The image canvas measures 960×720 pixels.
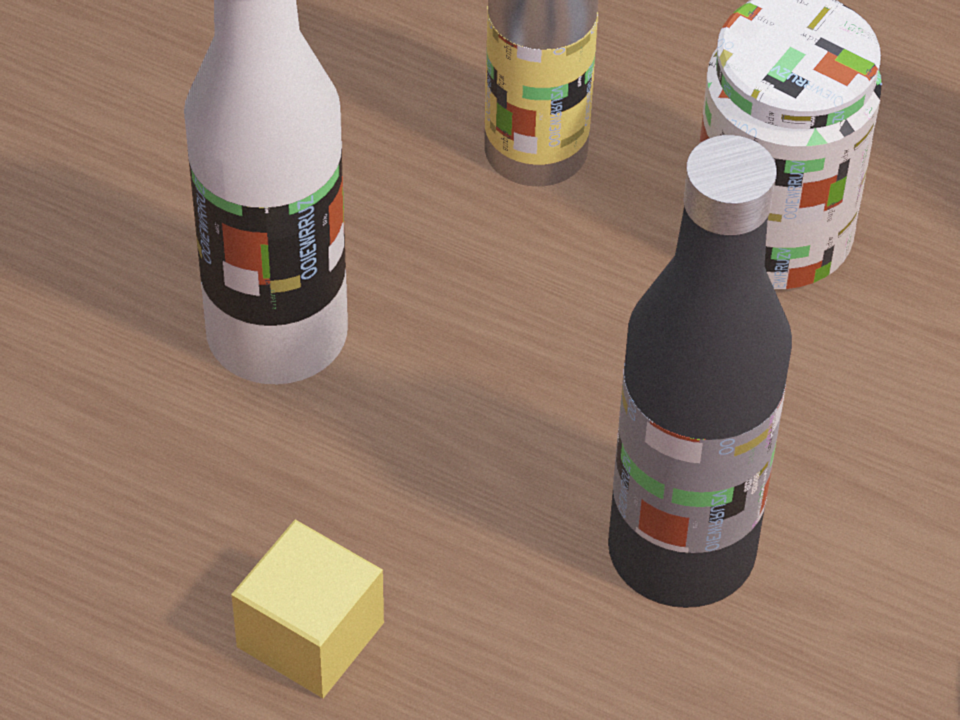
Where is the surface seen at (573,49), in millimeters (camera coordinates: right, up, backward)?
(39, 130, -1203)

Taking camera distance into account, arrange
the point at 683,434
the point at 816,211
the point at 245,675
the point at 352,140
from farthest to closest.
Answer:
the point at 352,140
the point at 816,211
the point at 245,675
the point at 683,434

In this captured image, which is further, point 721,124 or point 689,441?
point 721,124

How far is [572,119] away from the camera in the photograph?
48.80 inches

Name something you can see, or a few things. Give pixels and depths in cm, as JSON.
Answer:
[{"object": "cube", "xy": [308, 608], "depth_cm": 108.7}, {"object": "bottle", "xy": [702, 391], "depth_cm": 102.6}]

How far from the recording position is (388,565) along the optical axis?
45.20 inches

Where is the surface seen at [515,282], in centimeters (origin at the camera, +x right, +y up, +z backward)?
(1.5, 3.3, -123.6)

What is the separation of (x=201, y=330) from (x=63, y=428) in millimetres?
74

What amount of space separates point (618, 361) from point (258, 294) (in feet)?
0.53

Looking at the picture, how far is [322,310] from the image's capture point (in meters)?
1.18

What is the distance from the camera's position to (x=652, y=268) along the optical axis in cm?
124.1

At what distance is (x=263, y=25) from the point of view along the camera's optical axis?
105.1 centimetres

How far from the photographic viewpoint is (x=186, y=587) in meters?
1.14

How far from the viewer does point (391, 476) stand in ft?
3.85

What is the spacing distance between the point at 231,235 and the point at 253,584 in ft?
0.46

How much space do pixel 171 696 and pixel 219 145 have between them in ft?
0.70

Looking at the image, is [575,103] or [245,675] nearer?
[245,675]

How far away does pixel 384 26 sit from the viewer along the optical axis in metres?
1.32
